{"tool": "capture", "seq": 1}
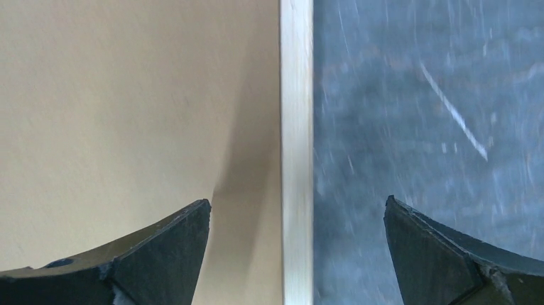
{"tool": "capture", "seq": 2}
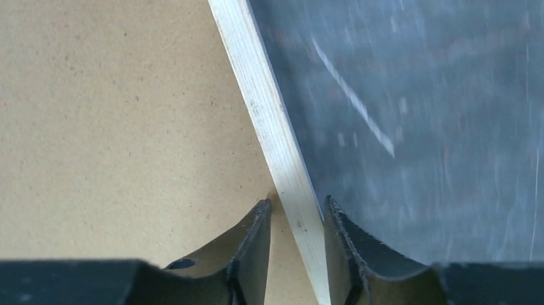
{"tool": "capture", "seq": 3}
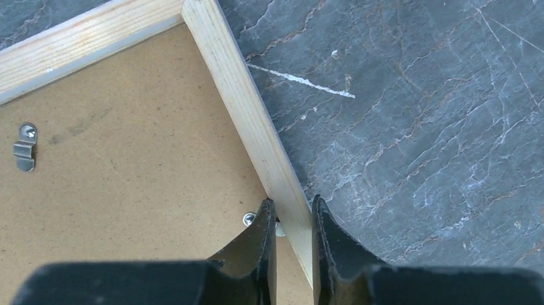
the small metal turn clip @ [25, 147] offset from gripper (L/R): Left 132 mm.
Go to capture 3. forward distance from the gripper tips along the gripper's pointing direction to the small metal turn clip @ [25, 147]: 21 mm.
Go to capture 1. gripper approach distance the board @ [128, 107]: 47 mm.
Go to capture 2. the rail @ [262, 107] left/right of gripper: Left.
